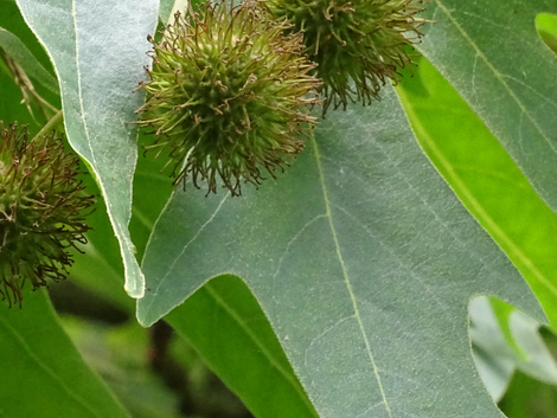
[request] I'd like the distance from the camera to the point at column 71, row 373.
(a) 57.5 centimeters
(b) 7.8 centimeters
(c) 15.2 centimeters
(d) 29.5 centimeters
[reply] (d) 29.5 centimeters
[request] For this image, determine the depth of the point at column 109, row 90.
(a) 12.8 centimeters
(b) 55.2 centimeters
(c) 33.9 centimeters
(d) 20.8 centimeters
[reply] (d) 20.8 centimeters
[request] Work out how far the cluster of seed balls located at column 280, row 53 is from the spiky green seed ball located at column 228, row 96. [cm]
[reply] 1.1 centimeters.
